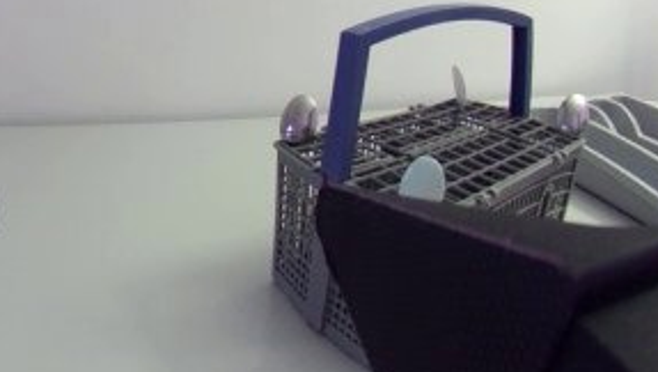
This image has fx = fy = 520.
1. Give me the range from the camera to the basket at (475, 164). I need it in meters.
Roughly 0.348 m from the viewpoint.
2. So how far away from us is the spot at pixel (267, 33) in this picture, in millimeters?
Looks like 769 mm.
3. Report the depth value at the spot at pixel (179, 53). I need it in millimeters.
737 mm, roughly.
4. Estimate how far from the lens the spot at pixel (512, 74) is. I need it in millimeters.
I'd say 432 mm.
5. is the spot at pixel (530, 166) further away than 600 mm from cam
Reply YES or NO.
NO.
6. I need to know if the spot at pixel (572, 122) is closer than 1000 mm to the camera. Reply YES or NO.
YES.
